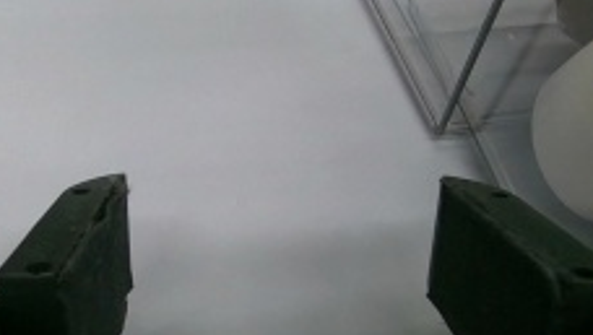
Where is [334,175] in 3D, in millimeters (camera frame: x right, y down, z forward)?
(13, 3, 211)

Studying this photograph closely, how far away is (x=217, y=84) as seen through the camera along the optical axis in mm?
231

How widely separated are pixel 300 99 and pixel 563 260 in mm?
160

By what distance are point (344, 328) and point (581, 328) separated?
10.2 cm

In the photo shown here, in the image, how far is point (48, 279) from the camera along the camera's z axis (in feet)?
0.23

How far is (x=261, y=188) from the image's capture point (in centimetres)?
20.2

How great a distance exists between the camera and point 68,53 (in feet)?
0.75

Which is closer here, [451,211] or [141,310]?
[451,211]

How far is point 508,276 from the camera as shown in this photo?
0.09 metres

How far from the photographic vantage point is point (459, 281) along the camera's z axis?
108 millimetres

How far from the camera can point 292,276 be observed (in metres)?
0.18

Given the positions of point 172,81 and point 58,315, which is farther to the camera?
point 172,81

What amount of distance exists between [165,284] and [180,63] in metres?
0.10

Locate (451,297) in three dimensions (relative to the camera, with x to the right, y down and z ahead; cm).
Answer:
(3.0, 2.6, 11.5)

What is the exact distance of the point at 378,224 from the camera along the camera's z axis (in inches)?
7.90

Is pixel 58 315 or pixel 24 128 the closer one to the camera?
pixel 58 315

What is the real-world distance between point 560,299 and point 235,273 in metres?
0.12

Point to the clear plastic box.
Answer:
(456,29)
